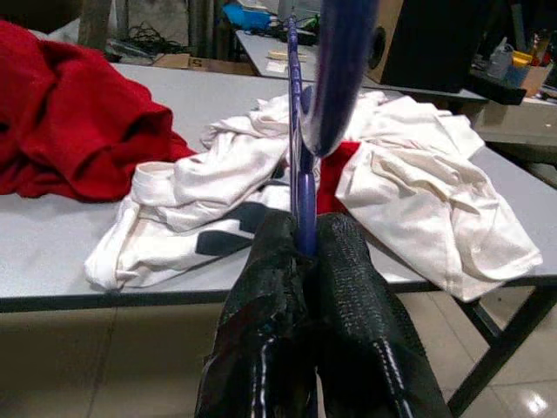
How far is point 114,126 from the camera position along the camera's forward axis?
36.6 centimetres

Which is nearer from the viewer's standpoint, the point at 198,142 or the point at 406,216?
the point at 406,216

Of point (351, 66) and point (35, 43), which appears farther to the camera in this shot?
point (35, 43)

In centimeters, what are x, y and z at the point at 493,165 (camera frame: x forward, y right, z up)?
(60.8, 37.3, 7.4)

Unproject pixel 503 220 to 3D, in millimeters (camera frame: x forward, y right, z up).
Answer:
(360, 230, -13)

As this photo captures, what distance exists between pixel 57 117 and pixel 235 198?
0.193 metres

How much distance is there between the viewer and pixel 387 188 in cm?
35.3

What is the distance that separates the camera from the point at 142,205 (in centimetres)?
32.4

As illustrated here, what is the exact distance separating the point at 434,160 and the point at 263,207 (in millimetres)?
181

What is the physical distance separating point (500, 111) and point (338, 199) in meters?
0.975

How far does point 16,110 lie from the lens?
0.336m

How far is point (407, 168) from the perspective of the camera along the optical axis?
356 millimetres

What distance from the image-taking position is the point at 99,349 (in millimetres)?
961

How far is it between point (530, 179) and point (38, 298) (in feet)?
2.228

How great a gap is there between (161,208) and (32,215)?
12.6 cm

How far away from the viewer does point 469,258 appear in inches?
13.00

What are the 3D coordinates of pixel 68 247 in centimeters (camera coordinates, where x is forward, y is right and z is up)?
(30.1, -17.9, -3.4)

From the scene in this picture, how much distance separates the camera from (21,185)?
1.146 ft

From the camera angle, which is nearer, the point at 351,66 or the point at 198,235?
the point at 351,66

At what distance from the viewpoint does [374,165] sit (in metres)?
0.373

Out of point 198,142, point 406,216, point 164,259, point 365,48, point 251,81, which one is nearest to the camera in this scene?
point 365,48

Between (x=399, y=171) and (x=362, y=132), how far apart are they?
140 millimetres

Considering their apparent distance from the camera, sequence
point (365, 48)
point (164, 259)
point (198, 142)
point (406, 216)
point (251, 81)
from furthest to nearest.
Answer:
point (251, 81) > point (198, 142) > point (406, 216) > point (164, 259) > point (365, 48)
